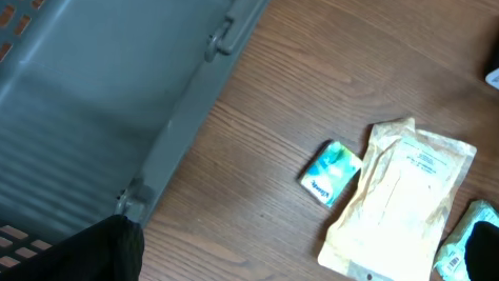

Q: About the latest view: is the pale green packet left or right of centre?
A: right
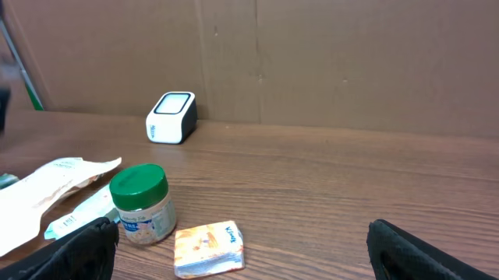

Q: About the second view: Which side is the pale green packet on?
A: left
